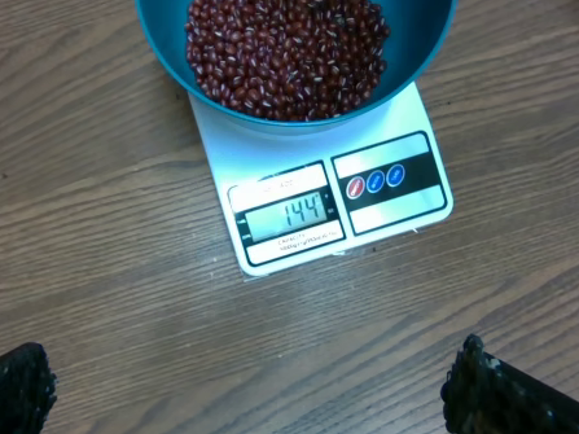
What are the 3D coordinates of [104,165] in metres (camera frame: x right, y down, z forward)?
(-0.135, -0.038, 0.297)

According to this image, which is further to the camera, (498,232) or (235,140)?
(498,232)

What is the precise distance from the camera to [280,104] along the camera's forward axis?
0.810 feet

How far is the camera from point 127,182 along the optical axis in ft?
0.97

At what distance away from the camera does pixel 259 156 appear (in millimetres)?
284

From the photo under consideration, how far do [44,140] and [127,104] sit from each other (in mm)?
67

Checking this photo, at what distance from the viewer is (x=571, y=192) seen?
1.038 feet

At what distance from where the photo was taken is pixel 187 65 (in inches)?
10.11

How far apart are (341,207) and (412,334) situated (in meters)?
0.10

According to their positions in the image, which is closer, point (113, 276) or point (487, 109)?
point (113, 276)

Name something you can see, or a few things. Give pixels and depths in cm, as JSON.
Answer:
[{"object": "display", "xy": [288, 215], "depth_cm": 28.4}, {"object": "scale", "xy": [386, 180], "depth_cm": 29.0}, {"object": "blue bowl", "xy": [420, 57], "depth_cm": 22.0}]

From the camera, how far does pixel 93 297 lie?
0.28 metres

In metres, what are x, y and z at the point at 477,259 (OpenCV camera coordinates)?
(0.131, 0.030, 0.305)

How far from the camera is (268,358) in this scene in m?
0.29

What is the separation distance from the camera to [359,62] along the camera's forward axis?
26.1 centimetres

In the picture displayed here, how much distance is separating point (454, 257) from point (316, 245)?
0.10 metres

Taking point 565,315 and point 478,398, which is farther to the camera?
point 565,315

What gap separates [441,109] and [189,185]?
19.3cm
